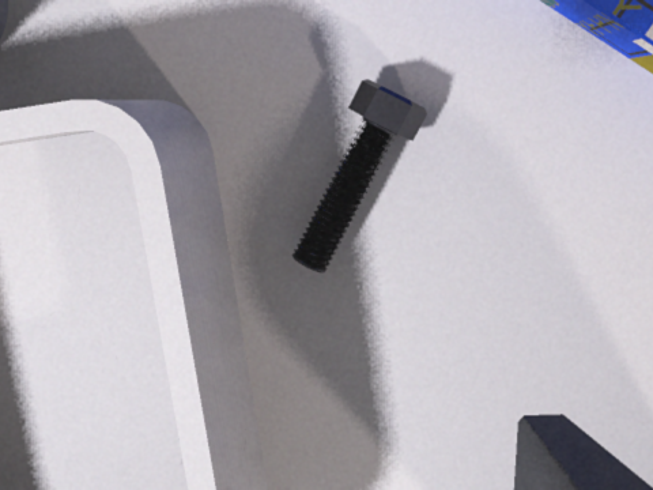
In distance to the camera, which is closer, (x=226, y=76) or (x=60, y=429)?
(x=226, y=76)

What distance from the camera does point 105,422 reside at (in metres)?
0.271

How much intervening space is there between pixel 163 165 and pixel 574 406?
0.152 m

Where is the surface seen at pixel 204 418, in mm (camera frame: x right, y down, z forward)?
(-31, 44, 206)

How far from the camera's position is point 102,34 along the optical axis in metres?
0.251

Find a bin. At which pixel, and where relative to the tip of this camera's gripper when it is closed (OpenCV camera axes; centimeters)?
(55, 301), offset (-7.6, -1.2, 15.7)

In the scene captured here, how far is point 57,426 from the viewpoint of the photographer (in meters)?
0.272

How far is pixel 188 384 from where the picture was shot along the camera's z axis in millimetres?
204

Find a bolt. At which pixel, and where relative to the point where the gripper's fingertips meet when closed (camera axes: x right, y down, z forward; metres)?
(357, 169), offset (0.023, -0.053, 0.131)

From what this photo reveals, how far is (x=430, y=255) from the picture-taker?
10.08 inches

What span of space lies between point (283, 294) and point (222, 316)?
0.093 feet

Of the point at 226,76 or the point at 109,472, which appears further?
the point at 109,472

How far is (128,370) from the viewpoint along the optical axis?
267 millimetres

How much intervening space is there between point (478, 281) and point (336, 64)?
0.080 meters

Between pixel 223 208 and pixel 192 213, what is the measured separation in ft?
0.127

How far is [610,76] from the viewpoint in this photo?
0.243 meters

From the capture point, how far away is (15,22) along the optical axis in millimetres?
252

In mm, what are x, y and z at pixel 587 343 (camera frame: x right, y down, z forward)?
(81, 31, 258)
